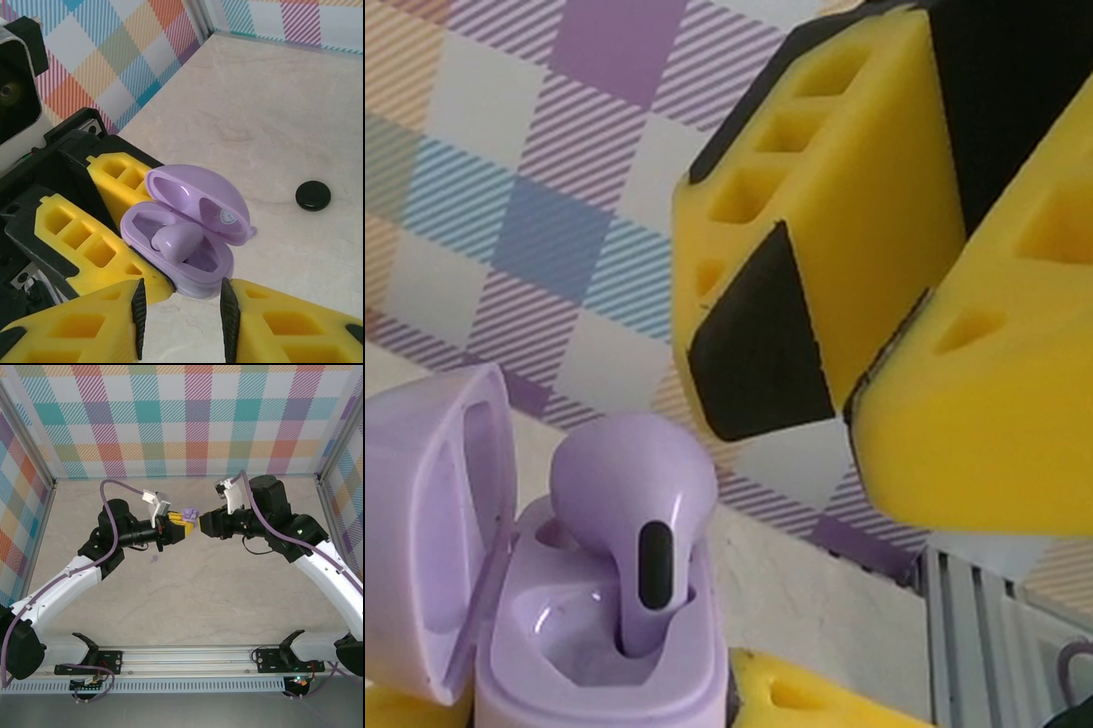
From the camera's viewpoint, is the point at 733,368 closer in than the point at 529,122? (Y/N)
Y
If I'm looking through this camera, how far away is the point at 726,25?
64.7 centimetres
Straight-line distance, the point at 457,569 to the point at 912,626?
65.3 centimetres
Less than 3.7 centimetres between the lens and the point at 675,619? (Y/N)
N
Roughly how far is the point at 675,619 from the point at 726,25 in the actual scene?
63.2 centimetres
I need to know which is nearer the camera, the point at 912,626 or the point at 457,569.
the point at 457,569
